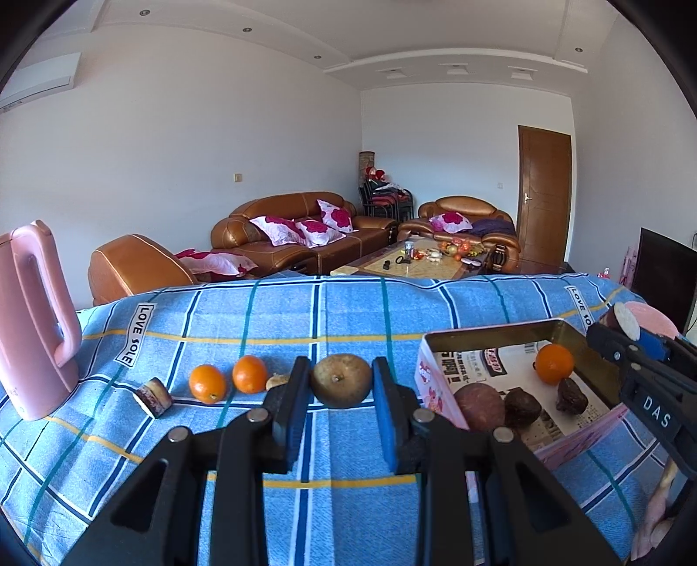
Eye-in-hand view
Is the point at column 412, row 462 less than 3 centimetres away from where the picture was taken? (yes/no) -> No.
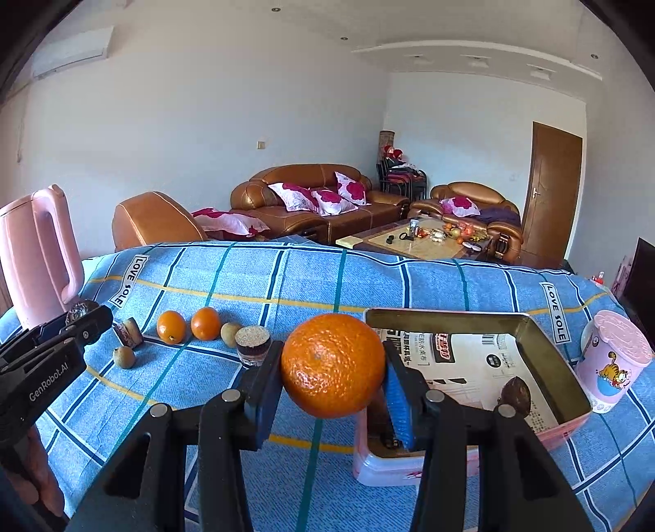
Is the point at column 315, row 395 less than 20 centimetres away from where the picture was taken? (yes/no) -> Yes.
